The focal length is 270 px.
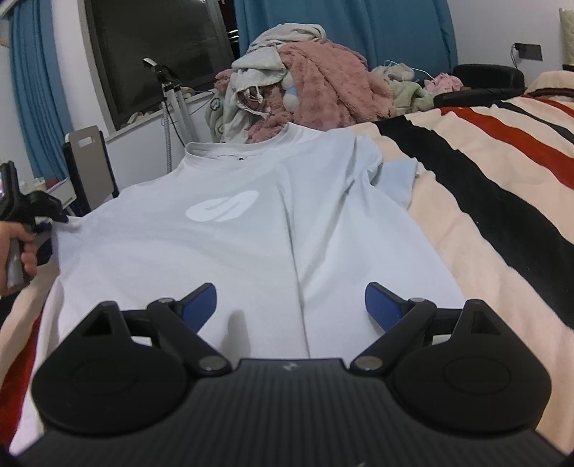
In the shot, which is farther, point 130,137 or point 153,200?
point 130,137

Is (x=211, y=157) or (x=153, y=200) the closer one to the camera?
(x=153, y=200)

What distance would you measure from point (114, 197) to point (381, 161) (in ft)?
4.288

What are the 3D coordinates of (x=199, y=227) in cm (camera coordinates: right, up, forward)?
(-11.2, -0.6, 31.4)

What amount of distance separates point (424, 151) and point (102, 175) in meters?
1.296

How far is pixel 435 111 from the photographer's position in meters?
0.544

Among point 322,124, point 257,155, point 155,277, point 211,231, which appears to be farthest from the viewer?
point 322,124

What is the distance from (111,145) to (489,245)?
6.312 ft

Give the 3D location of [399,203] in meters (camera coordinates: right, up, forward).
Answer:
(0.123, 0.022, 0.285)

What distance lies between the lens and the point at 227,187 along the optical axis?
393mm

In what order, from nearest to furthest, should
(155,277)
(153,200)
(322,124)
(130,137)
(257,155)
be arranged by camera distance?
(155,277)
(153,200)
(257,155)
(322,124)
(130,137)

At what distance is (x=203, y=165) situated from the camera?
1.578 feet

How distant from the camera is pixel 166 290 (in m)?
0.230

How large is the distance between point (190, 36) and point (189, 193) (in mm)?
1535

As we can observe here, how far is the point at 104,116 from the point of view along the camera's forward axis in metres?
1.376

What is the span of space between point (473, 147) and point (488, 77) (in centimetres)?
129.3

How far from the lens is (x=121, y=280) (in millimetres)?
262

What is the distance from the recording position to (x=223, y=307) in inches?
7.81

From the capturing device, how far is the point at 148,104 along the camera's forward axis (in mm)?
1471

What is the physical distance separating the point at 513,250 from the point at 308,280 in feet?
0.681

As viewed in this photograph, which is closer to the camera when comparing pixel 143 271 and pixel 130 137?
pixel 143 271

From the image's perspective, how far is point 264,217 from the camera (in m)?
0.294

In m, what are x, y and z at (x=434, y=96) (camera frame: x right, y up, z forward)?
(0.643, 0.567, 0.971)
